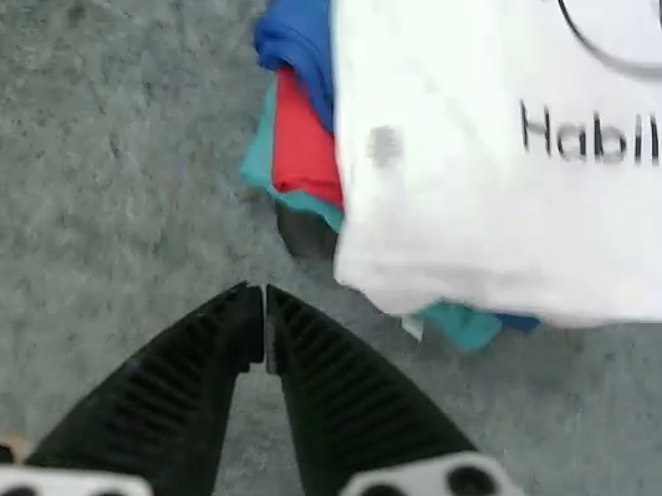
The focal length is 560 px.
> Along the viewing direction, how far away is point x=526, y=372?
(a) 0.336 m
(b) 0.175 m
a
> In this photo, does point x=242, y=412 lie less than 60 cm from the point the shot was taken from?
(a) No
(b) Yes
b
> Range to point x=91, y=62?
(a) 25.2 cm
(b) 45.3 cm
a
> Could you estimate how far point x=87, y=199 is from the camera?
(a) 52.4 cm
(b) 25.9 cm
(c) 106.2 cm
b
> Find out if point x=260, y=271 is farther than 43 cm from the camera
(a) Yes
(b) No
b
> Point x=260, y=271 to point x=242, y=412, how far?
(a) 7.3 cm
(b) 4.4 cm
a
